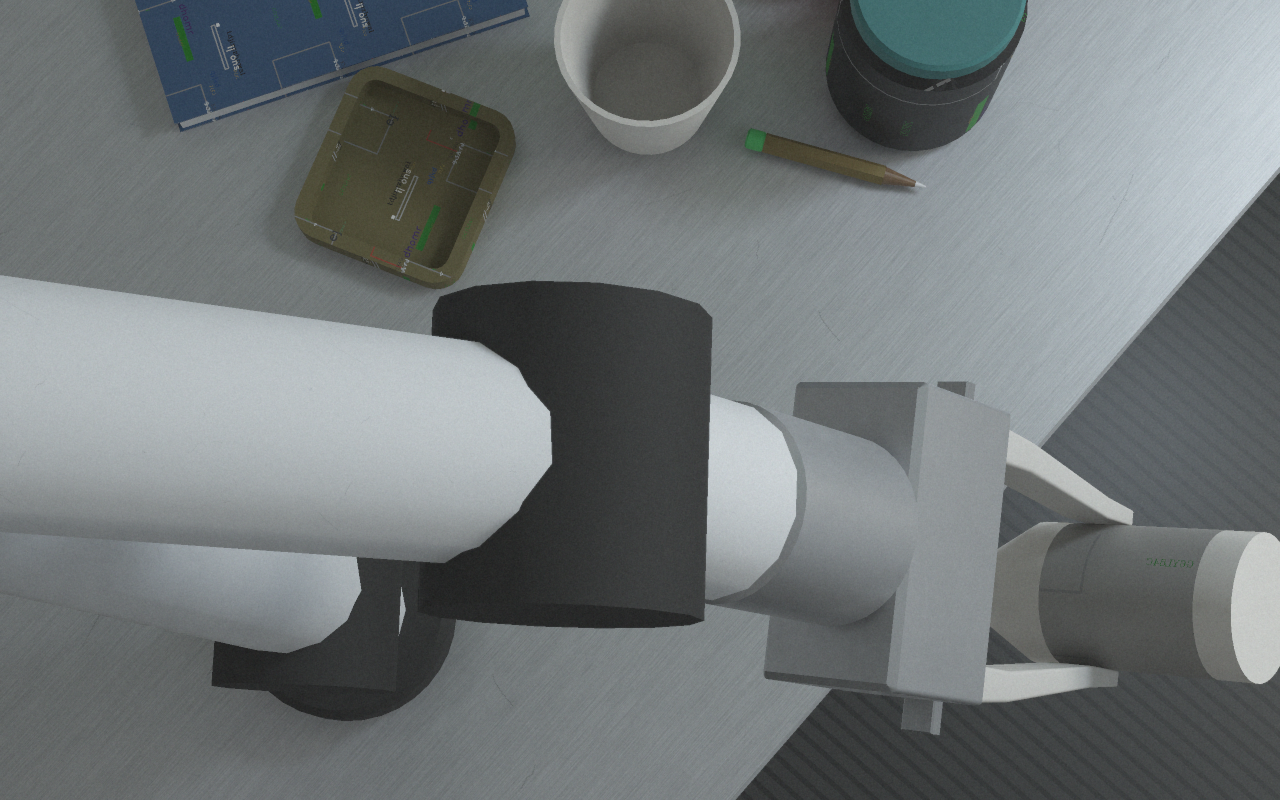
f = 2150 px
The segment joining the pencil at [826, 159] and the tray at [405, 177] has a length of 21.5 cm.
Measured from the camera, the pencil at [826, 159] is 109.0 cm away.
In terms of distance to the camera, between the tray at [405, 177] and the bottle at [1142, 599] the larger belongs to the tray.
The depth of the cup at [647, 65] is 110.6 cm.
